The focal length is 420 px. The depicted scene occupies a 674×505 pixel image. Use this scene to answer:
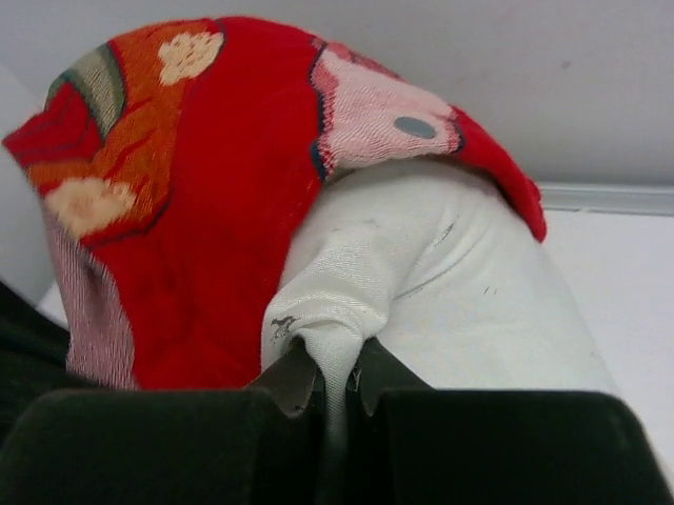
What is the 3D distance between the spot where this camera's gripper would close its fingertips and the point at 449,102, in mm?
403

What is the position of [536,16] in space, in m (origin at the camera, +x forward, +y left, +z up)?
(0.376, -0.179, 0.220)

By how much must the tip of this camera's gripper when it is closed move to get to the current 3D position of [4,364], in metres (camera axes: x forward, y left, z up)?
(-0.050, 0.079, -0.003)

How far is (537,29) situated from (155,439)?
465 mm

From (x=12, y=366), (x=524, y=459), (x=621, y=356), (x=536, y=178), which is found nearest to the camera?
(x=524, y=459)

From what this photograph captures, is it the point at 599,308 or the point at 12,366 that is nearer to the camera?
the point at 12,366

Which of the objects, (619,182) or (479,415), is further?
(619,182)

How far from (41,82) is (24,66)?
2.6 centimetres

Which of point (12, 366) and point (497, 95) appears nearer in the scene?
point (12, 366)

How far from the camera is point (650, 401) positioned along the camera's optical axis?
0.362 meters

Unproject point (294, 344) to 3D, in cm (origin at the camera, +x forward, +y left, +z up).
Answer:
(10.6, 1.2, -2.3)

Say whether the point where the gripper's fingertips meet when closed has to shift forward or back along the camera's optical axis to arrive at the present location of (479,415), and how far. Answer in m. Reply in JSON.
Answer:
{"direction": "back", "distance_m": 0.116}

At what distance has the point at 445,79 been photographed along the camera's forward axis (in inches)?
17.79

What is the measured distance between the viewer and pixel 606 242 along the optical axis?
45.2 centimetres

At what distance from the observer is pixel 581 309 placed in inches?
16.43

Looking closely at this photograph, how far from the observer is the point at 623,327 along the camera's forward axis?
40.0cm

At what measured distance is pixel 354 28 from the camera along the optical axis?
431 millimetres

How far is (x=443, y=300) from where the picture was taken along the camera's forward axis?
15.5cm

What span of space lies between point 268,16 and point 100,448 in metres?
0.496

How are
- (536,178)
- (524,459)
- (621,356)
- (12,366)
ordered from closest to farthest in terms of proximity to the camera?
1. (524,459)
2. (12,366)
3. (621,356)
4. (536,178)

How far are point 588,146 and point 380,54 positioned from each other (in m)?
0.262

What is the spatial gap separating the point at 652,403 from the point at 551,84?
320mm

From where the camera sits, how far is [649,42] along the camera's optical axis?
0.371 meters

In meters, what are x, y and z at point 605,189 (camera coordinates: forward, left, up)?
(0.495, -0.317, 0.079)

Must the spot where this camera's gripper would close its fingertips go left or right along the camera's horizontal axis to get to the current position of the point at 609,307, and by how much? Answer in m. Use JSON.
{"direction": "right", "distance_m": 0.271}

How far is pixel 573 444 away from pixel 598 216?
0.524 metres

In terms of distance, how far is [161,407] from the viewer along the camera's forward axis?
3.4cm
